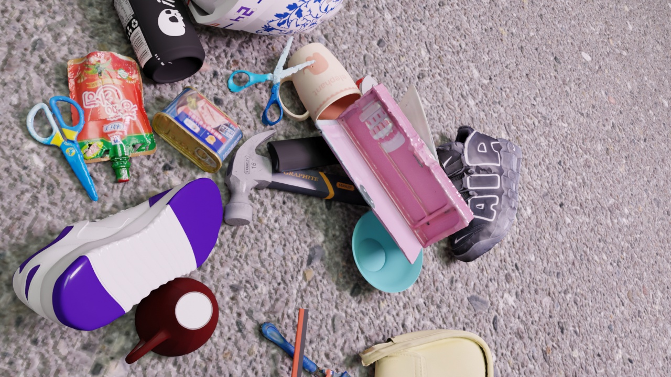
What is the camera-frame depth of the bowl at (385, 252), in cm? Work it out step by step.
Edges: (353, 229), (417, 279)
Actual size parallel to the image plane ≈ 11.7 cm
Size in pixels = sqrt((417 - 353)^2 + (279 - 229)^2) = 81 px
Focal length ≈ 480 px
Distance from the camera = focal length * actual size / size in pixels = 480 * 11.7 / 81 = 69.3 cm
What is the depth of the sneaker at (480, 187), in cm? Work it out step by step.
Edges: (461, 125), (479, 256)
Actual size parallel to the image plane ≈ 22.1 cm
Size in pixels = sqrt((479 - 461)^2 + (256 - 125)^2) = 132 px
Distance from the camera = focal length * actual size / size in pixels = 480 * 22.1 / 132 = 80.4 cm
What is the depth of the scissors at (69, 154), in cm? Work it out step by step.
Edges: (26, 120), (97, 196)
Actual size parallel to the image plane ≈ 11.7 cm
Size in pixels = sqrt((97 - 26)^2 + (196 - 120)^2) = 104 px
Distance from the camera = focal length * actual size / size in pixels = 480 * 11.7 / 104 = 54.0 cm
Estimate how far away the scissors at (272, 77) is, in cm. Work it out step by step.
Edges: (236, 92), (292, 36)
Actual size parallel to the image plane ≈ 11.2 cm
Size in pixels = sqrt((292 - 236)^2 + (92 - 36)^2) = 79 px
Distance from the camera = focal length * actual size / size in pixels = 480 * 11.2 / 79 = 68.1 cm
